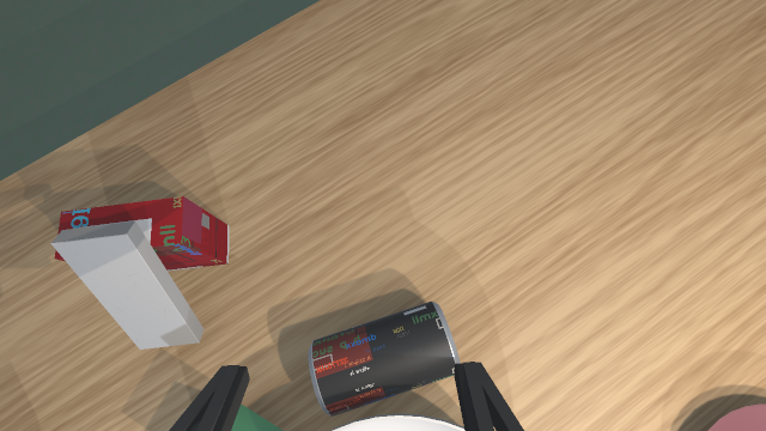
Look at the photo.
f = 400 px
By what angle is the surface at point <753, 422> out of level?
~30 deg
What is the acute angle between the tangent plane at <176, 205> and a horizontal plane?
~2 deg
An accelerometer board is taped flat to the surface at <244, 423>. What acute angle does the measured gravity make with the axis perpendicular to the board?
~90 deg
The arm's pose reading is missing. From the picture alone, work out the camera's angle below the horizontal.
~72 deg
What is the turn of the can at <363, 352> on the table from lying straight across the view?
~18 deg
